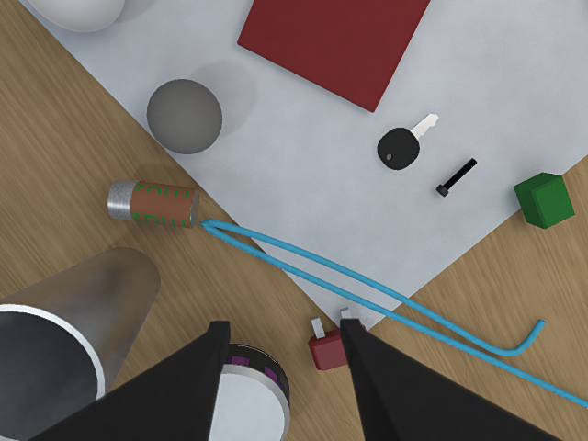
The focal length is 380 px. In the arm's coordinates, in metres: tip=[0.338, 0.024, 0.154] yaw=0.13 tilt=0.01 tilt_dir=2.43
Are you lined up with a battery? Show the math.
Battery: at (153, 203)
Where the gripper would land: (284, 232)
Gap right in the picture ≈ -0.080 m
Gap up in the picture ≈ 0.027 m
Picture right, in the arm's axes = (cos(yaw), sin(yaw)) = (cos(0.13), sin(0.13)) = (0.992, 0.130)
Picture up, in the arm's axes = (-sin(yaw), cos(yaw)) = (-0.130, 0.992)
Move = gap right × picture right + gap up × picture up = -0.080 × (0.992, 0.130) + 0.027 × (-0.130, 0.992) = (-0.083, 0.016) m
New position = tip + move = (0.338, 0.024) + (-0.083, 0.016) = (0.255, 0.040) m
Length of the move = √((-0.083)² + 0.016²) = 0.085 m
Lined up (within 0.02 m)? 0.085 ≥ 0.02, so no
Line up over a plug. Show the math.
Plug: at (328, 344)
Where the gripper would land: (284, 232)
Gap right in the picture ≈ 0.030 m
Gap up in the picture ≈ -0.081 m
Picture right, in the arm's axes = (cos(yaw), sin(yaw)) = (cos(0.13), sin(0.13)) = (0.992, 0.130)
Picture up, in the arm's axes = (-sin(yaw), cos(yaw)) = (-0.130, 0.992)
Move = gap right × picture right + gap up × picture up = 0.030 × (0.992, 0.130) + (-0.081) × (-0.130, 0.992) = (0.040, -0.076) m
New position = tip + move = (0.338, 0.024) + (0.040, -0.076) = (0.378, -0.052) m
Length of the move = √(0.040² + (-0.076)²) = 0.086 m
Lined up before the move (within 0.02 m)? 0.086 ≥ 0.02, so no
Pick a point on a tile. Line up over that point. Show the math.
Tile: at (335, 41)
Where the gripper would land: (284, 232)
Gap right in the picture ≈ 0.032 m
Gap up in the picture ≈ 0.121 m
Picture right, in the arm's axes = (cos(yaw), sin(yaw)) = (cos(0.13), sin(0.13)) = (0.992, 0.130)
Picture up, in the arm's axes = (-sin(yaw), cos(yaw)) = (-0.130, 0.992)
Move = gap right × picture right + gap up × picture up = 0.032 × (0.992, 0.130) + 0.121 × (-0.130, 0.992) = (0.016, 0.124) m
New position = tip + move = (0.338, 0.024) + (0.016, 0.124) = (0.354, 0.148) m
Length of the move = √(0.016² + 0.124²) = 0.125 m
Lined up before the move (within 0.02 m)? 0.125 ≥ 0.02, so no
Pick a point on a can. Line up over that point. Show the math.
Can: at (251, 397)
Where the gripper would land: (284, 232)
Gap right in the picture ≈ -0.025 m
Gap up in the picture ≈ -0.107 m
Picture right, in the arm's axes = (cos(yaw), sin(yaw)) = (cos(0.13), sin(0.13)) = (0.992, 0.130)
Picture up, in the arm's axes = (-sin(yaw), cos(yaw)) = (-0.130, 0.992)
Move = gap right × picture right + gap up × picture up = -0.025 × (0.992, 0.130) + (-0.107) × (-0.130, 0.992) = (-0.011, -0.109) m
New position = tip + move = (0.338, 0.024) + (-0.011, -0.109) = (0.327, -0.085) m
Length of the move = √((-0.011)² + (-0.109)²) = 0.110 m
Lined up before the move (within 0.02 m)? 0.110 ≥ 0.02, so no
